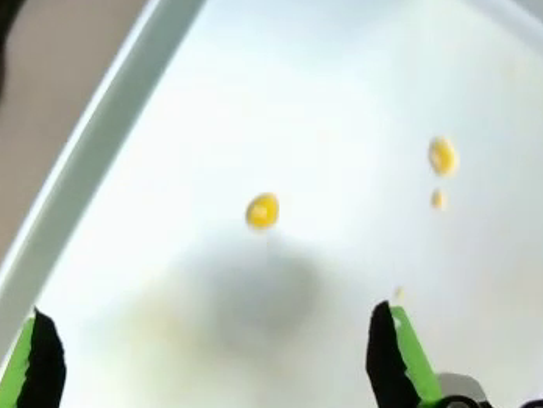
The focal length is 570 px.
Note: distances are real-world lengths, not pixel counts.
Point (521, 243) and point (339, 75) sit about 125 millimeters from each other.
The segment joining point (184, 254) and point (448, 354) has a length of 139 millimeters.
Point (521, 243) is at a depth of 271 millimeters.
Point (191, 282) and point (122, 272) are 31 millimeters apart.
